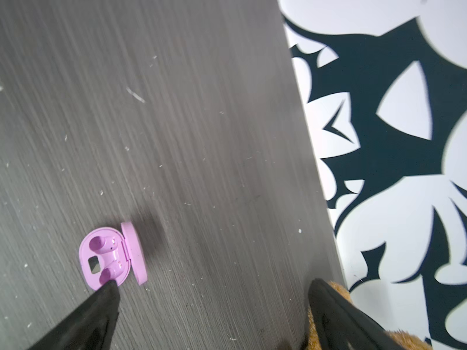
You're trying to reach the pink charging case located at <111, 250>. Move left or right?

left

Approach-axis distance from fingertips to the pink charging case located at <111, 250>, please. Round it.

0.08 m

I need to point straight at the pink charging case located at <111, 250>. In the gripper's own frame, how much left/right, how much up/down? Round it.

left by 0.11 m, down by 0.06 m

